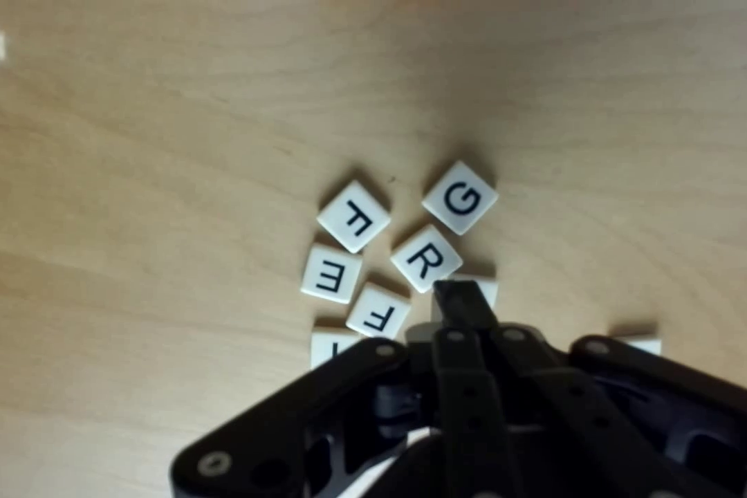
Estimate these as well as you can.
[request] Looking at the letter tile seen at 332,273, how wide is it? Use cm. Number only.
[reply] 2
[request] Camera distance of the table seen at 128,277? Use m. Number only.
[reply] 0.18
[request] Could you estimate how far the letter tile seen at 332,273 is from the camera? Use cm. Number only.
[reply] 18
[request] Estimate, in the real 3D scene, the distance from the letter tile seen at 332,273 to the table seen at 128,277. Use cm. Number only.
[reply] 8
